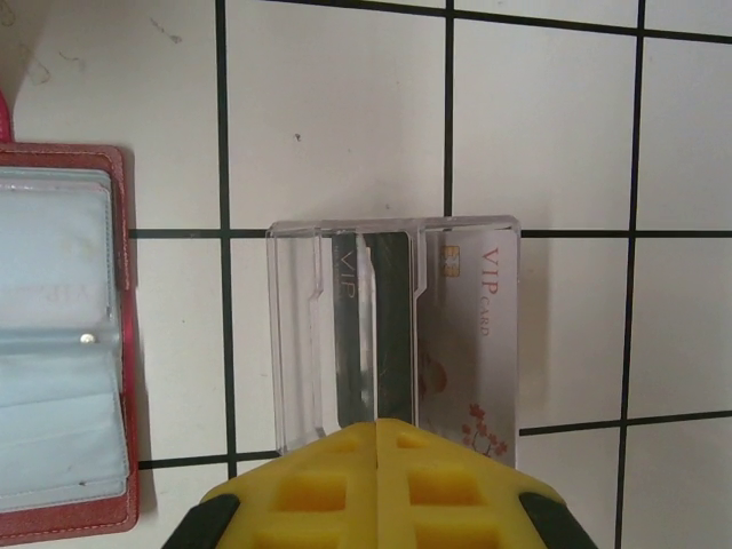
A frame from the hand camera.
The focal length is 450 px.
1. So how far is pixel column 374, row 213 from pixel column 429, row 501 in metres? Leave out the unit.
0.147
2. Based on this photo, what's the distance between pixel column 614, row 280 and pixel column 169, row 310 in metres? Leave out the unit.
0.214
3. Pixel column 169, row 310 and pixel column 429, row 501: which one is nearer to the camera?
pixel column 429, row 501
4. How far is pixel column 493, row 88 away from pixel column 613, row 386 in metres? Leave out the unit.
0.163
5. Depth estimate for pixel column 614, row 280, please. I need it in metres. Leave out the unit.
0.230
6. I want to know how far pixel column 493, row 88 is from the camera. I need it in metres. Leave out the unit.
0.210
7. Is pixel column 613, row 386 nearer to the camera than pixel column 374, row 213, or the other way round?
pixel column 374, row 213
